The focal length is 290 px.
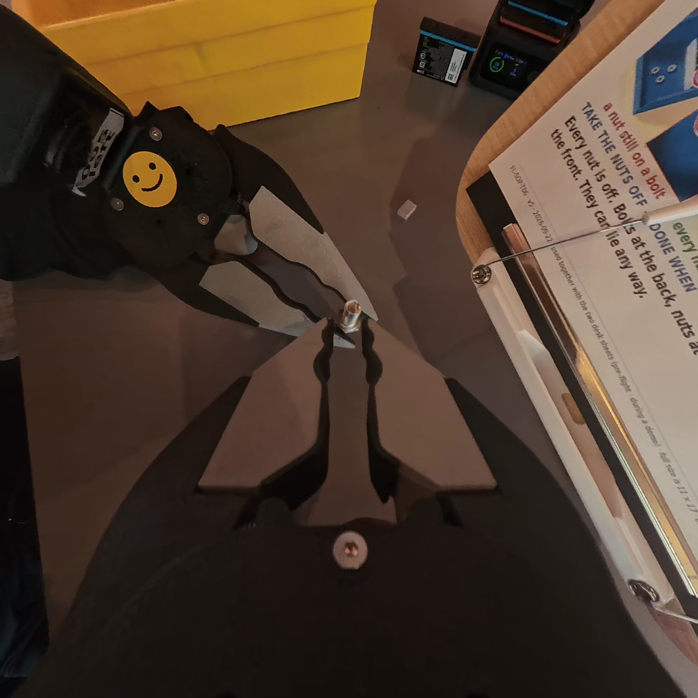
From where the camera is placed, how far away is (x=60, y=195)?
0.200 meters

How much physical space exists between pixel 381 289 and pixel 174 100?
241 mm

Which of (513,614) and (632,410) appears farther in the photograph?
(632,410)

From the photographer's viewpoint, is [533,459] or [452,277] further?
[452,277]

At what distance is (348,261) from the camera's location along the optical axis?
27.6 centimetres

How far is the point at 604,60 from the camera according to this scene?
0.422 ft

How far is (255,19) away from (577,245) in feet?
0.880

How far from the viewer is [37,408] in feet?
0.819

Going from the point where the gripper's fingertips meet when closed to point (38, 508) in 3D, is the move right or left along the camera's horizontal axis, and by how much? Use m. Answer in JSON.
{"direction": "left", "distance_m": 0.252}

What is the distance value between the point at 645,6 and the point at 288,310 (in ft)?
0.667

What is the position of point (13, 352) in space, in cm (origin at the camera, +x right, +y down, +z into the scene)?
(-111.1, 1.0, 97.2)

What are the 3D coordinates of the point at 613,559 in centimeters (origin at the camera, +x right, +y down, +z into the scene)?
(14.4, 11.4, 15.9)

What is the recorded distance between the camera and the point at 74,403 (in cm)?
25.1

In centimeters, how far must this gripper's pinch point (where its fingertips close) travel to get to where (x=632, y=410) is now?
15.4

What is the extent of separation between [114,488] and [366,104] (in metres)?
0.427

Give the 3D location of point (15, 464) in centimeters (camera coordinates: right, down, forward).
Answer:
(-38.0, 13.1, 33.3)

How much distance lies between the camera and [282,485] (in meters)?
0.065

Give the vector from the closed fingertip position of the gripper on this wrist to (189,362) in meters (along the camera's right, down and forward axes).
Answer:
(-0.140, 0.026, 0.106)

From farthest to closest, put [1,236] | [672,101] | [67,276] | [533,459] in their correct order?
[67,276], [1,236], [672,101], [533,459]

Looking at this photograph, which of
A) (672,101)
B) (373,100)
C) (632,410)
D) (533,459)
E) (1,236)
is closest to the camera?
(533,459)

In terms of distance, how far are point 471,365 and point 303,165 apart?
0.252m

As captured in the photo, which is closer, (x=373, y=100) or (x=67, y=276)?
(x=67, y=276)

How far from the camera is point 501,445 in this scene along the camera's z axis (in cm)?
7.4

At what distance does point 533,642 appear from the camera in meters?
0.041

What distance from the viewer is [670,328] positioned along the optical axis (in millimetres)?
134

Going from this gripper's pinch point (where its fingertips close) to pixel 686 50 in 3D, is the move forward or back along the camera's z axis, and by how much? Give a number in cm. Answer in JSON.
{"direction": "back", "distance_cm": 4.1}

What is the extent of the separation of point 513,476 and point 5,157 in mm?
152
